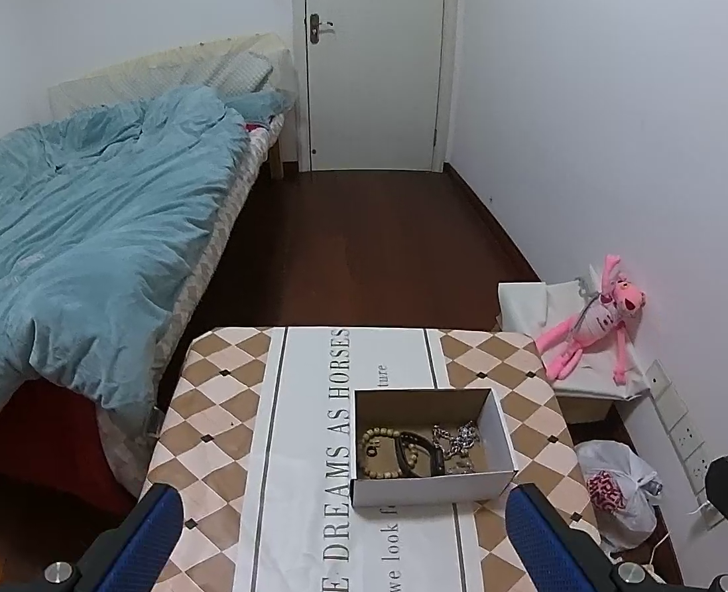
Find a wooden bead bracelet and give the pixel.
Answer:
(377,453)

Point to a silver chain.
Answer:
(462,435)

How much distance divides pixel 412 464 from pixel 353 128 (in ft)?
7.68

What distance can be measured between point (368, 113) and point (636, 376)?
6.883 feet

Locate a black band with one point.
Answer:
[416, 450]

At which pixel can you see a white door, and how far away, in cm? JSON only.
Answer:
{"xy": [372, 45], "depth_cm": 209.5}

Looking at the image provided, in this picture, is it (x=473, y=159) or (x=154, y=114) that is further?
(x=473, y=159)

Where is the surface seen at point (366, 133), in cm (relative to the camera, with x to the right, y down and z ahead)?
(2.9, -103.8, 245.1)

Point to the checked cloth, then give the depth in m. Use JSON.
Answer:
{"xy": [233, 450], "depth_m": 0.467}

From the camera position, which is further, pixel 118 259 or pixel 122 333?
pixel 118 259

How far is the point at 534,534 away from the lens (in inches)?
3.35

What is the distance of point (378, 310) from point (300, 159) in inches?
59.24

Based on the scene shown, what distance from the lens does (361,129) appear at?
2.43 metres

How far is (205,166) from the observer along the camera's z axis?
995 millimetres

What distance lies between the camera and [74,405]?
1.617ft

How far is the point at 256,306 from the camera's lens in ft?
4.67

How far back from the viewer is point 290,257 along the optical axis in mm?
1694

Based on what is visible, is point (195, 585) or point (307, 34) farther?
point (307, 34)

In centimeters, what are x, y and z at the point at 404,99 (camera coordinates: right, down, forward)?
(26.1, -123.2, 231.7)

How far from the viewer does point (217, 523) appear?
15.15 inches

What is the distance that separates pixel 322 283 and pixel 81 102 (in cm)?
198.7

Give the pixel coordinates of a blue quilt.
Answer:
[34, 271]

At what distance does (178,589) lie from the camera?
31.4cm
